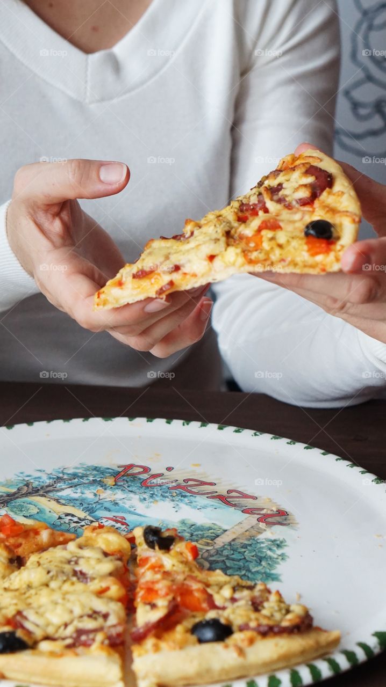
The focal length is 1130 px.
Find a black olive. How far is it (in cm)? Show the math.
Position in the image: (211, 630)
Opposite edges: (191, 630), (233, 630)
Size in pixels = 233 - 191 = 42 px
Real size ~ 1.9 cm
Distance = focal length * real size / size in pixels = 1130 * 1.9 / 42 = 51.1 cm
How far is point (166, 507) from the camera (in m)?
0.64
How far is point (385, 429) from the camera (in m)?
0.76
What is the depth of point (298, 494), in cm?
65.9
